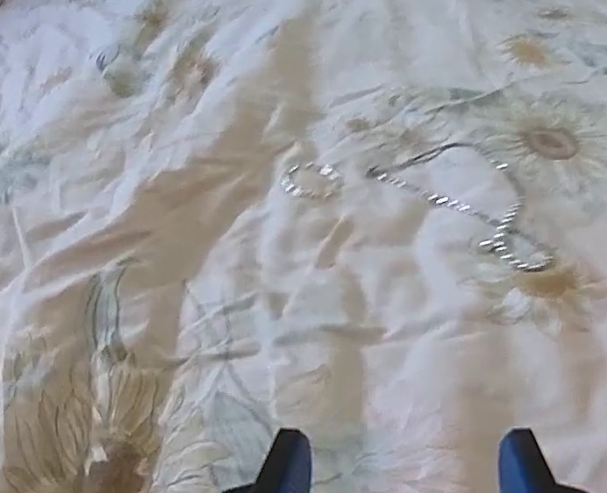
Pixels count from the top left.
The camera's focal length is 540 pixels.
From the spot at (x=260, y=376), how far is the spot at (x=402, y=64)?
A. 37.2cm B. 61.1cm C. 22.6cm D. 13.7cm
A
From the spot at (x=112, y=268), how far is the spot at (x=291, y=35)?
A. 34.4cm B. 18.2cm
A
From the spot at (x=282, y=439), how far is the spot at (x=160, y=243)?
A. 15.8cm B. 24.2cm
B
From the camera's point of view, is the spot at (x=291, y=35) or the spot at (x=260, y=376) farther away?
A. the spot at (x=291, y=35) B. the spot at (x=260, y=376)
A
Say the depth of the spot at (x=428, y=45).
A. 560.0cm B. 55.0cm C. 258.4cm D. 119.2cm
B
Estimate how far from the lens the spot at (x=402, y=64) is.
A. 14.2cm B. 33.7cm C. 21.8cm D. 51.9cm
D
